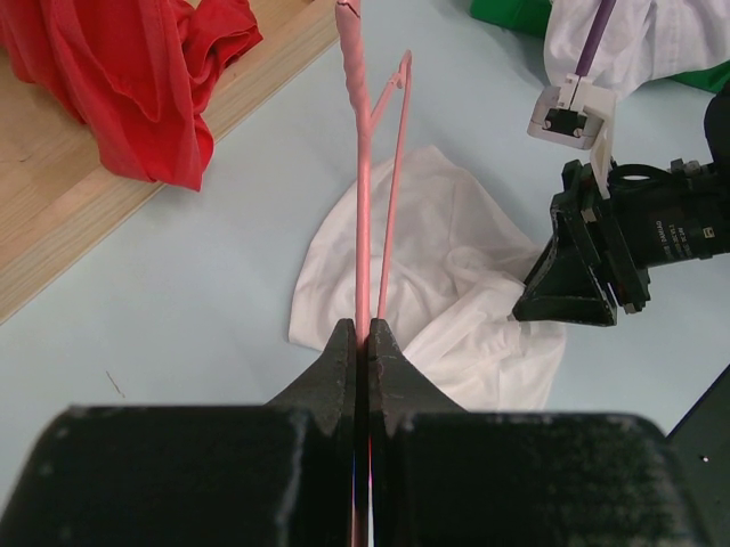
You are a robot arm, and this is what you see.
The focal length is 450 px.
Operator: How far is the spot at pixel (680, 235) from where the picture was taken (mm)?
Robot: About 270 mm
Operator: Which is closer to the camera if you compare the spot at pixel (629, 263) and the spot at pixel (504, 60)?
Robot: The spot at pixel (629, 263)
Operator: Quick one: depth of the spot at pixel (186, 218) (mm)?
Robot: About 391 mm
